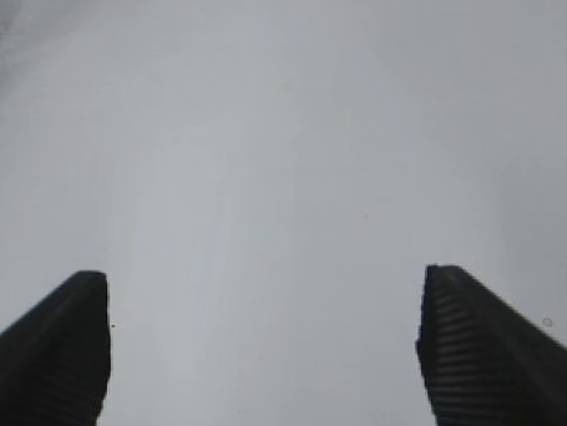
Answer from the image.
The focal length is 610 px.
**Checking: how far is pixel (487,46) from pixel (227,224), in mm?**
roughly 286 mm

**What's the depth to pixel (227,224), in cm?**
roughly 40.3 cm

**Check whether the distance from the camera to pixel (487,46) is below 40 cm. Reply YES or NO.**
NO

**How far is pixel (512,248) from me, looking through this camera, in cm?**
roughly 41.1 cm

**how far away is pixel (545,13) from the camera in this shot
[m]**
roughly 0.555 m

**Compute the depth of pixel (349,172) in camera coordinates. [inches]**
roughly 17.1 in

